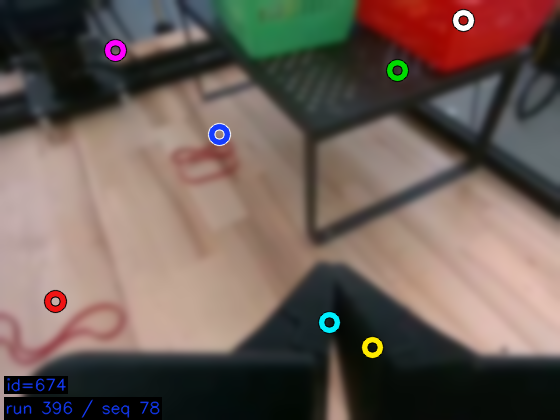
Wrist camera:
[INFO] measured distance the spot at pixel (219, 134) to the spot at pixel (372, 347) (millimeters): 444
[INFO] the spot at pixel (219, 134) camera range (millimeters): 483
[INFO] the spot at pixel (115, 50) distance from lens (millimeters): 637
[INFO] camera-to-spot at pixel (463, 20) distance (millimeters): 245
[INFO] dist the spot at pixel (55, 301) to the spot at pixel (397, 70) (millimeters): 346
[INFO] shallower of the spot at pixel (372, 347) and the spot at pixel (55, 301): spot at pixel (372, 347)
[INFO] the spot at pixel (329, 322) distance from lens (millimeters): 70
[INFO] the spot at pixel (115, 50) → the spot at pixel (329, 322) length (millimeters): 692
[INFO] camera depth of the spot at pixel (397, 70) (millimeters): 293
